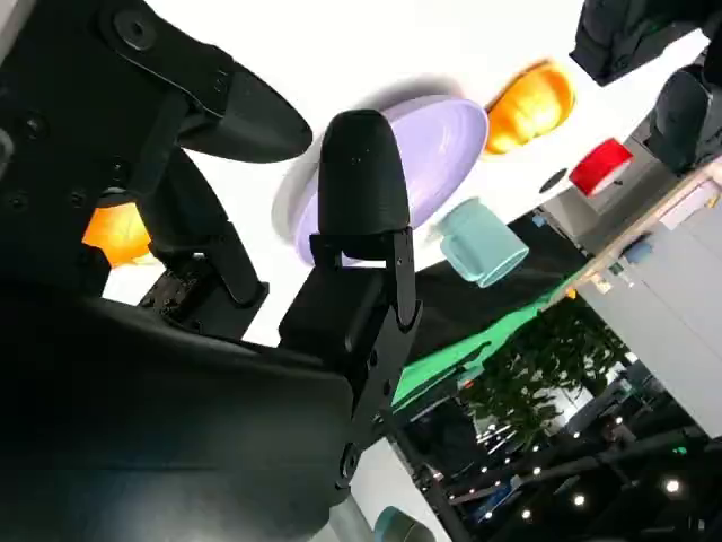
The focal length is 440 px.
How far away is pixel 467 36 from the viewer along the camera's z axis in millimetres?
309

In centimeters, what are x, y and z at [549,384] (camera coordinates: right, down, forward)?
(179.2, 103.6, 418.5)

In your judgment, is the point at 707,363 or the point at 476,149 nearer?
the point at 476,149

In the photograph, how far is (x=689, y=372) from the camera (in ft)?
7.673

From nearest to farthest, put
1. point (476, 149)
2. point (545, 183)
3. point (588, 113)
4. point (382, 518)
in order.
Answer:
point (476, 149) < point (588, 113) < point (545, 183) < point (382, 518)

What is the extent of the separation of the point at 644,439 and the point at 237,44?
16.052 feet

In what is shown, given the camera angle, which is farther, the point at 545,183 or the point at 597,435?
the point at 597,435

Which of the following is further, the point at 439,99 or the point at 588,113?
the point at 588,113

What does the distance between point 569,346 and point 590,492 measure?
1.438m

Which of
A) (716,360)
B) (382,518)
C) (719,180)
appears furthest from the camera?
(716,360)

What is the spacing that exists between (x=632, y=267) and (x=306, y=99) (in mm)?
2566

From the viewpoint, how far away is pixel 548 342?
4.233 metres

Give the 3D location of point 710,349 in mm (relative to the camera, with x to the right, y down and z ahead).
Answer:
(1760, 373, 2207)

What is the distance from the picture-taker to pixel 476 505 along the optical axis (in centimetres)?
456.3

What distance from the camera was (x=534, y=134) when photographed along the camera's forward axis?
1.387 ft

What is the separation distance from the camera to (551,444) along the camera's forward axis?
438.1 centimetres

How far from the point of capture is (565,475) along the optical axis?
4.304 m

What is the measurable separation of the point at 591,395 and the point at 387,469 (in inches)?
130.01

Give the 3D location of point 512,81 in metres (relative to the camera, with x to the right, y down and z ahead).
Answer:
(0.136, -0.175, 0.396)

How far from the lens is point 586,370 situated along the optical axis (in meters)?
4.120

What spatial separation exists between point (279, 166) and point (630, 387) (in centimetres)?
468.8

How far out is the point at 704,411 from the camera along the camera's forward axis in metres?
2.363

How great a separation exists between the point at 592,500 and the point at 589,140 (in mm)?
4592
